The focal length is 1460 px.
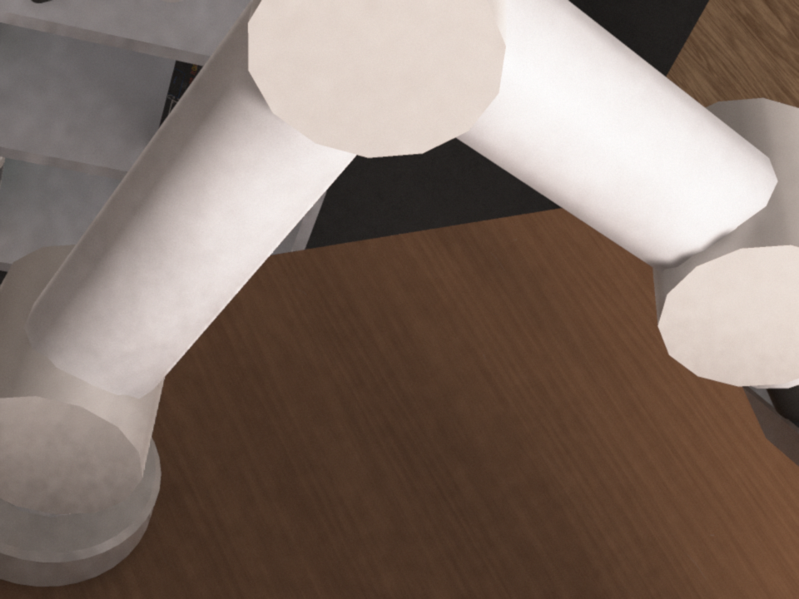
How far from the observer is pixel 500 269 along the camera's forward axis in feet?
3.805

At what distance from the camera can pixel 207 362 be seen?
1006mm

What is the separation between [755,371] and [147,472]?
370 millimetres

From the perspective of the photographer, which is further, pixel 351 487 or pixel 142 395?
pixel 351 487

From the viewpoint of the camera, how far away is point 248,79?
24.58 inches

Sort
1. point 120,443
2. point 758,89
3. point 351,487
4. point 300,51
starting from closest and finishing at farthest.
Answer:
point 300,51 → point 120,443 → point 351,487 → point 758,89

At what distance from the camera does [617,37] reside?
9.139ft

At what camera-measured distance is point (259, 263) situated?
28.14 inches

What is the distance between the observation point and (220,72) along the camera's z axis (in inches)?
25.17

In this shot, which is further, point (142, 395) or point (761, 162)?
point (142, 395)

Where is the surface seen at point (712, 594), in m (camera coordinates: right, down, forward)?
(0.217, 0.204, 1.007)

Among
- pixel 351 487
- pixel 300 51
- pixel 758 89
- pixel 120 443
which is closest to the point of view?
pixel 300 51

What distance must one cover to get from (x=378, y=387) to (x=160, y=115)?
38.31 inches

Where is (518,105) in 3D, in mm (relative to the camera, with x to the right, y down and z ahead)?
(51, -83, 625)

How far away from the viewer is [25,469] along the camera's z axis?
787 millimetres

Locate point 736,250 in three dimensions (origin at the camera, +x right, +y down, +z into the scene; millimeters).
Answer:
(161, -23, 694)

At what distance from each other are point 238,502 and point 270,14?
44.8cm

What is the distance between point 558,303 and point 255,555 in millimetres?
360

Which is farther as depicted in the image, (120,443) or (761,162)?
(120,443)

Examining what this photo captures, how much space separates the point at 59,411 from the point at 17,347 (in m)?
0.046

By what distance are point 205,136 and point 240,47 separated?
4.5 centimetres

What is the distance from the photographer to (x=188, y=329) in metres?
0.736

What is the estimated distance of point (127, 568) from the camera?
882 millimetres
